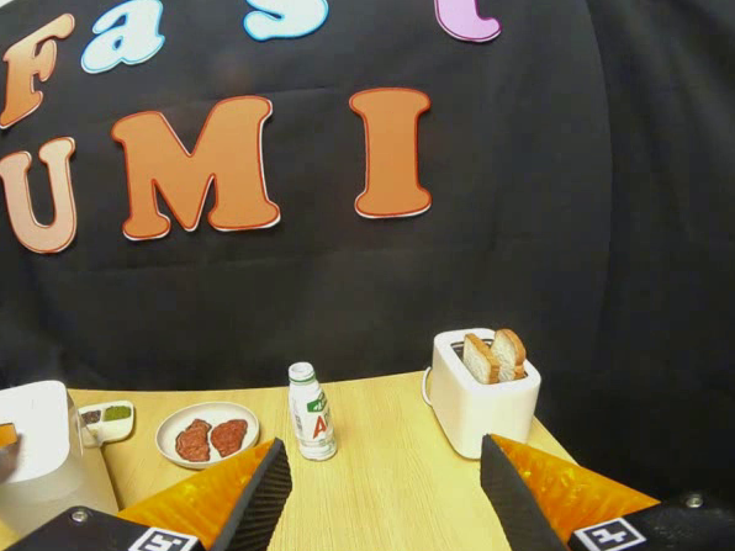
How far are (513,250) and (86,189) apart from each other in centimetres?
95.3

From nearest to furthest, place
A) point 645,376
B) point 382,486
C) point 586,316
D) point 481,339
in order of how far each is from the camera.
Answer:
point 382,486 < point 481,339 < point 645,376 < point 586,316

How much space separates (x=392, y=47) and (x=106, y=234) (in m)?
0.75

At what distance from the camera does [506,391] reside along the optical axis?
1.485 feet

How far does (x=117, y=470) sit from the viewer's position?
1.601ft

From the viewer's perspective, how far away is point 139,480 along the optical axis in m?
0.47

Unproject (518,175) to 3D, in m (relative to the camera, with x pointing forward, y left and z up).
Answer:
(0.781, -0.324, 0.243)

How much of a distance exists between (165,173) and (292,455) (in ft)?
2.08

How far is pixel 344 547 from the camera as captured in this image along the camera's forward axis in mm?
362

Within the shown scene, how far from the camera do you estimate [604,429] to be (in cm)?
78.7

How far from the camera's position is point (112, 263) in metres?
0.73

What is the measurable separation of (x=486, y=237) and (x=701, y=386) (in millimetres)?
592

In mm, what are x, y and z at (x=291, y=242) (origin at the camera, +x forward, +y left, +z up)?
(762, 149, 74)

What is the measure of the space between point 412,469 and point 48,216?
0.94 meters

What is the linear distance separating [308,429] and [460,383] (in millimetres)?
220

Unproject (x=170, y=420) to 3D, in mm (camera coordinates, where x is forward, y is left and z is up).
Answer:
(623, 367, -307)

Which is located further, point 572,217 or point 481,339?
point 572,217

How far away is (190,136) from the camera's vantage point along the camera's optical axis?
67.7 centimetres

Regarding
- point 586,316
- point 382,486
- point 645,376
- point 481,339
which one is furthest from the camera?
point 586,316

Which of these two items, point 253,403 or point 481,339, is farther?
point 253,403

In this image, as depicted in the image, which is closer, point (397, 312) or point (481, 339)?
point (481, 339)

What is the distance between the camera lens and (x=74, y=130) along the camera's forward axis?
0.63 meters

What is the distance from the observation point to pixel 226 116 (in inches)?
26.47
